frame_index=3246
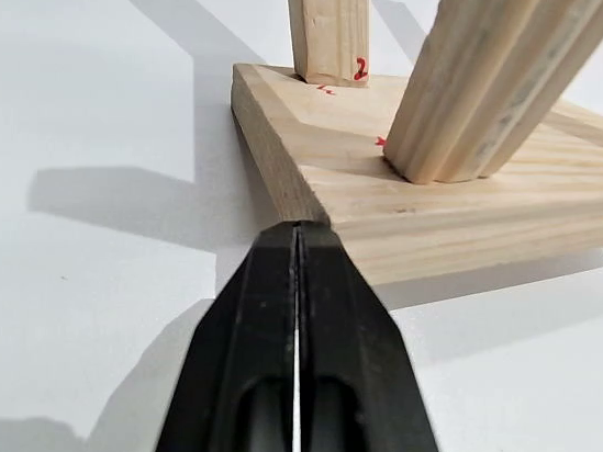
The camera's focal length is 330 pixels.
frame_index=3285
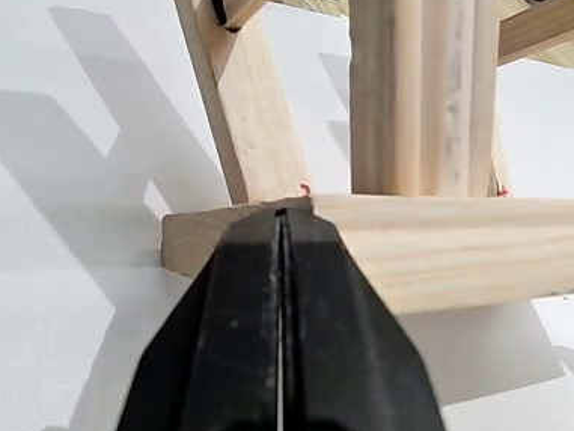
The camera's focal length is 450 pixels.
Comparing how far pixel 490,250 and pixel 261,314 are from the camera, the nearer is pixel 261,314.
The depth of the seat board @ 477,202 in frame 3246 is 112 millimeters.
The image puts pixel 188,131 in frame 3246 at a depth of 176 millimeters.
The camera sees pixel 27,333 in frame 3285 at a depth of 170 millimeters.
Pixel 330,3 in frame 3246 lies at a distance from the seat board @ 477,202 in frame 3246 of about 114 millimeters.
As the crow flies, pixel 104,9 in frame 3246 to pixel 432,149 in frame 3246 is 217 millimeters.
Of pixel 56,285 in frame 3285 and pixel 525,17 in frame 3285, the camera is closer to pixel 56,285 in frame 3285.
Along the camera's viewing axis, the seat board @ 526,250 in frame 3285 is 121 millimeters out.
